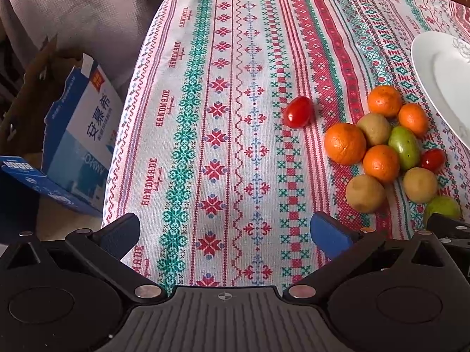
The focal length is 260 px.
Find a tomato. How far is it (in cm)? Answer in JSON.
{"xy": [298, 112], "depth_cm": 20.0}
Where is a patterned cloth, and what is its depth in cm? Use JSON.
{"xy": [224, 187], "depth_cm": 19.1}
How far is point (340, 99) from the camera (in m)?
0.22
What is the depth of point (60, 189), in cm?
37.1
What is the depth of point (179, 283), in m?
0.16
